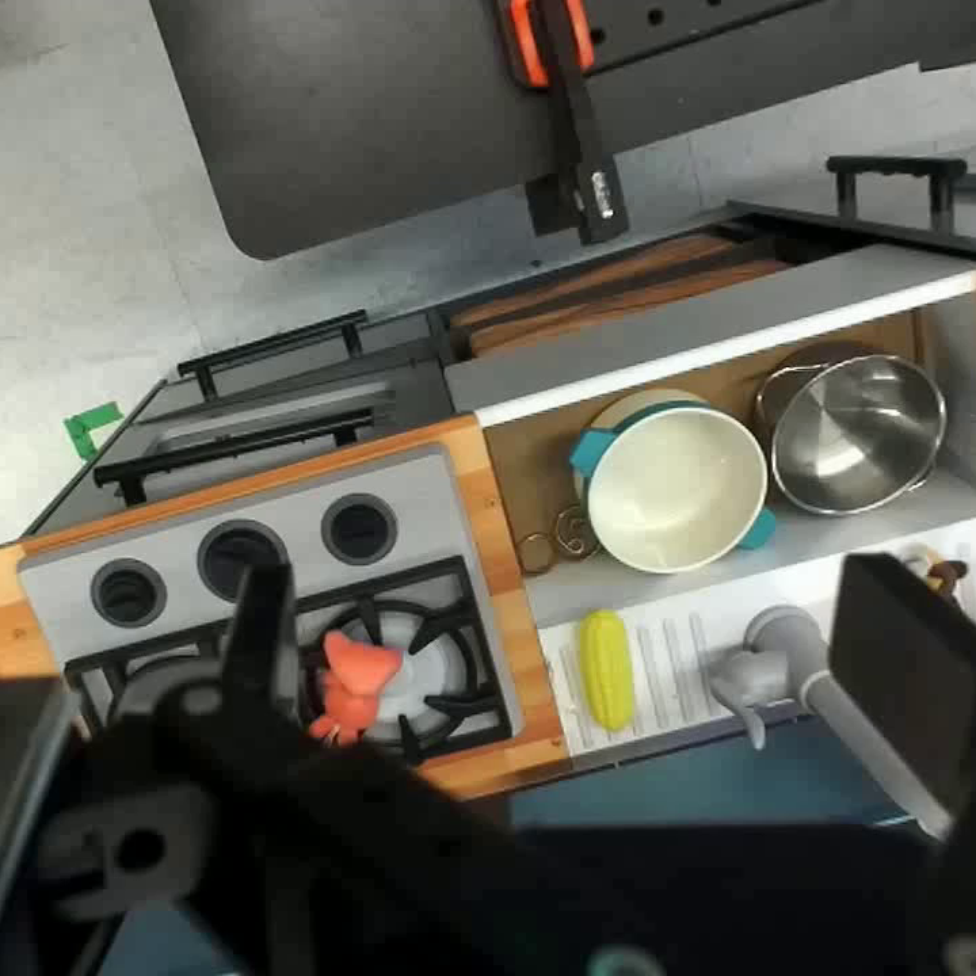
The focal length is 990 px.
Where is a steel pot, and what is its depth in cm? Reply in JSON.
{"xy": [849, 401], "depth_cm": 71.3}
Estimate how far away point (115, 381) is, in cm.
123.2
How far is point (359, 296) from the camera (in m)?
1.21
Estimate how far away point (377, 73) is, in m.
0.45
